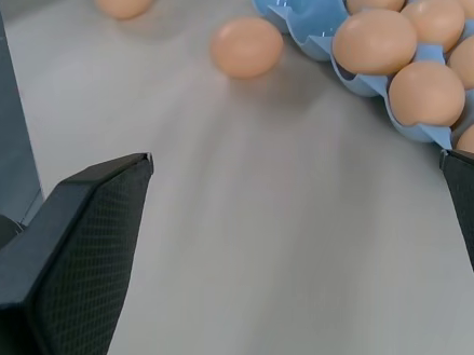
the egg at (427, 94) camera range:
236 mm.
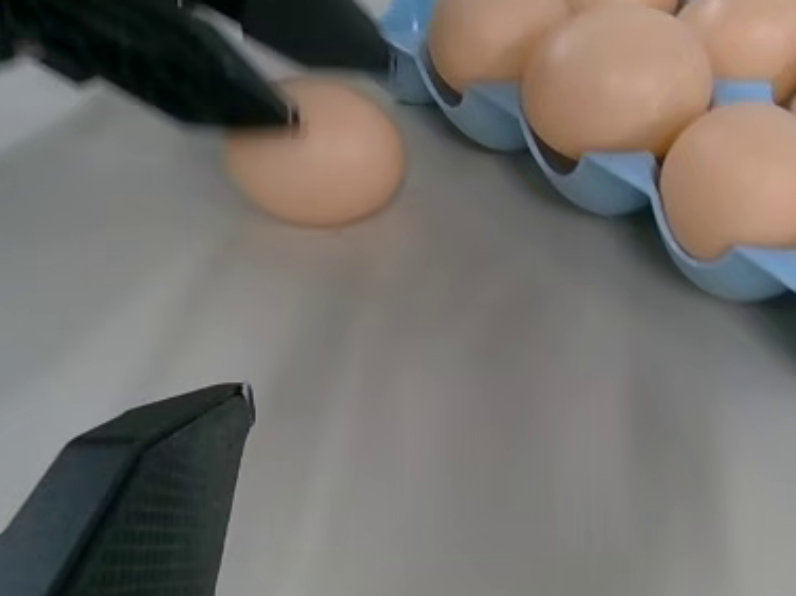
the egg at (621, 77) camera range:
216 mm.
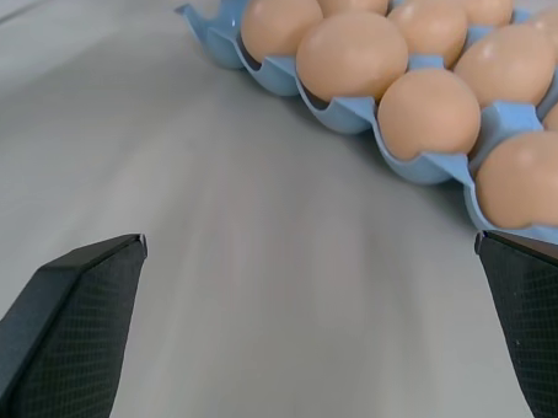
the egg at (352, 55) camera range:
215 mm.
